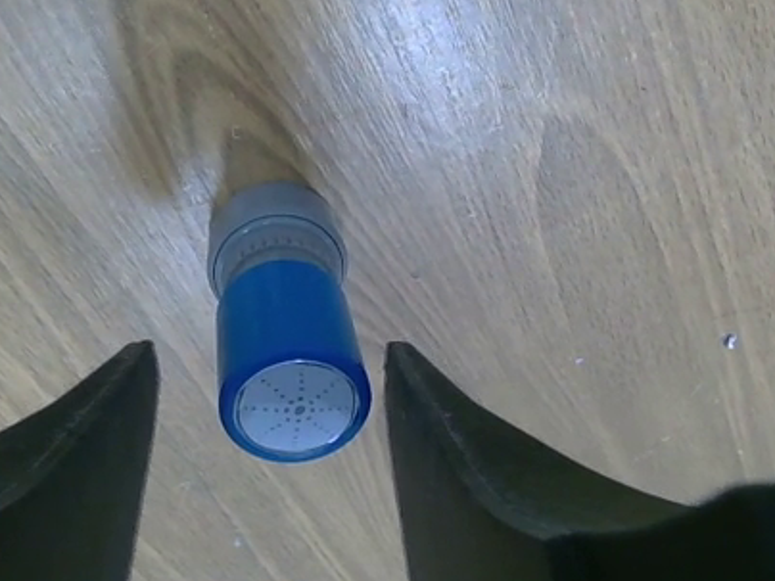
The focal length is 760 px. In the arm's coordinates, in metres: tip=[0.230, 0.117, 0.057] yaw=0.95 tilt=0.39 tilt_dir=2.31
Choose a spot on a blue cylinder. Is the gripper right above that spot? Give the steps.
Blue cylinder: pixel (290, 357)
Where the gripper would land: (268, 360)
Offset right in the image ≈ 0.003 m
Offset up in the image ≈ 0.012 m
Image right, in the arm's axes = (cos(yaw), sin(yaw)) = (cos(0.95), sin(0.95)) = (0.582, 0.813)
Image up, in the arm's axes = (-sin(yaw), cos(yaw)) = (-0.813, 0.582)
Move = offset right × image right + offset up × image up = 0.003 × (0.582, 0.813) + 0.012 × (-0.813, 0.582) = (-0.008, 0.009) m
New position = tip + move = (0.230, 0.117) + (-0.008, 0.009) = (0.222, 0.126) m
Length of the move = √((-0.008)² + 0.009²) = 0.012 m
Lined up (within 0.02 m)? 0.012 < 0.02, so yes
